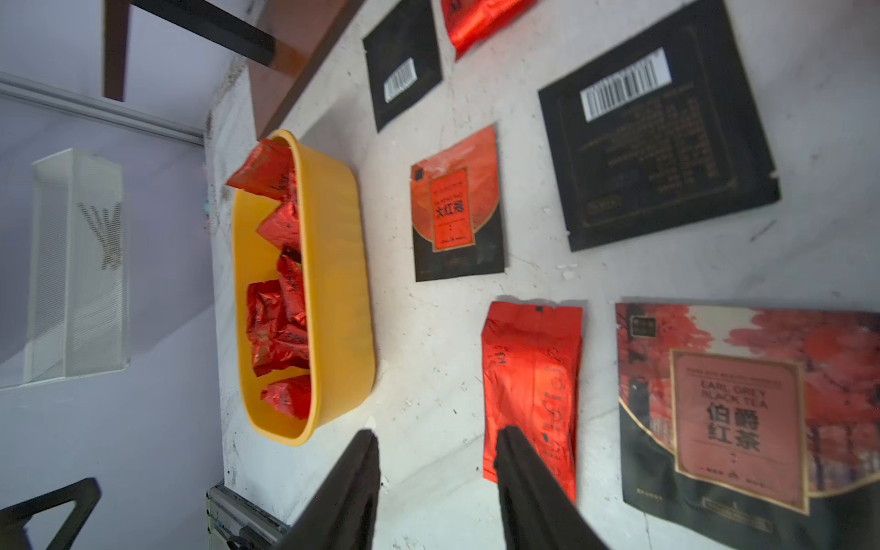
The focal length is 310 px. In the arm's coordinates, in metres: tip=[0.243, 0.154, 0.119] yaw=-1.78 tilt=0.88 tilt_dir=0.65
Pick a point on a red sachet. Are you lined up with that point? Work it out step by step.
Red sachet: pixel (532, 376)
Spot straight below the gripper: (551, 383)
Gap right in the picture: about -0.010 m
Gap up in the picture: about 0.002 m
Picture right, in the arm's axes = (cos(yaw), sin(yaw)) = (cos(-1.78), sin(-1.78)) = (-0.208, -0.978)
Picture up, in the arm's axes = (-sin(yaw), cos(yaw)) = (0.978, -0.208)
Move = gap right * picture right + gap up * picture up = -0.010 * (-0.208, -0.978) + 0.002 * (0.978, -0.208) = (0.004, 0.009) m
Goal = tip + move = (0.243, 0.154) + (0.004, 0.009) = (0.247, 0.163) m
Distance to move = sqrt(0.004^2 + 0.009^2) = 0.010 m
Lined up (within 0.02 m)? 0.010 < 0.02, so yes
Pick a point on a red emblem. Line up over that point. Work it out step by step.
Red emblem: pixel (738, 405)
Spot straight below the gripper: (551, 383)
Gap right in the picture: about 0.070 m
Gap up in the picture: about 0.004 m
Picture right, in the arm's axes = (cos(yaw), sin(yaw)) = (cos(-1.78), sin(-1.78)) = (-0.208, -0.978)
Picture up, in the arm's axes = (-sin(yaw), cos(yaw)) = (0.978, -0.208)
Move = gap right * picture right + gap up * picture up = 0.070 * (-0.208, -0.978) + 0.004 * (0.978, -0.208) = (-0.011, -0.069) m
Goal = tip + move = (0.243, 0.154) + (-0.011, -0.069) = (0.232, 0.085) m
Distance to move = sqrt((-0.011)^2 + (-0.069)^2) = 0.070 m
Lined up to begin with (within 0.02 m)? 0.070 >= 0.02, so no
